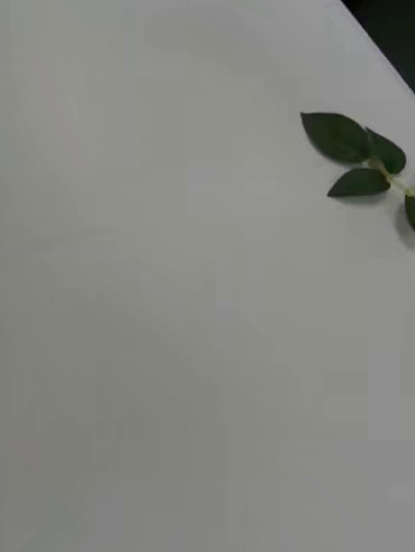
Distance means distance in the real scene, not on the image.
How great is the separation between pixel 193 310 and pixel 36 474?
0.16 metres

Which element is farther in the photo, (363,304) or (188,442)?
(363,304)

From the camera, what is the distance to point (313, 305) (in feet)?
1.48

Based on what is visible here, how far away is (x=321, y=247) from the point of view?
476 millimetres

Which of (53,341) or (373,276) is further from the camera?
(373,276)

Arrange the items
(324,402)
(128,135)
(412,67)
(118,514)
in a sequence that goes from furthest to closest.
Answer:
(412,67), (128,135), (324,402), (118,514)

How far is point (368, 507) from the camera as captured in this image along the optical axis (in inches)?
15.39

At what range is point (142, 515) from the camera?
14.26 inches

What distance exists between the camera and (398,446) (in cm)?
41.3

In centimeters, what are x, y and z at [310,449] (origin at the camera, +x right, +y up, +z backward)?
(7.1, -12.1, -40.1)

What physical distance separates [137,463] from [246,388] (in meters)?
0.10

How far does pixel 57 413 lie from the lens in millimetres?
379

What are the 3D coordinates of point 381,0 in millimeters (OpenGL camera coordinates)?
(569, 904, -1849)

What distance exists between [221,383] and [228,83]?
0.30 metres

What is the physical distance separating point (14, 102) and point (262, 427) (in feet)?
1.15

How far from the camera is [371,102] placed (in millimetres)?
561

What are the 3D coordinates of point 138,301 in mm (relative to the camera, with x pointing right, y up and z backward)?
(-53, -19, -426)

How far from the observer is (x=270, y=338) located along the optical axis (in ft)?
1.42

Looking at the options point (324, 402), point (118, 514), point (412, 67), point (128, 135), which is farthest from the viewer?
point (412, 67)

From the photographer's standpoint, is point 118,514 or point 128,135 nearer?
point 118,514

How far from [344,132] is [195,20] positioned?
7.83 inches

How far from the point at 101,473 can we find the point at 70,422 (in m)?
0.04

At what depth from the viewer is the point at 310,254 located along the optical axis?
471 mm
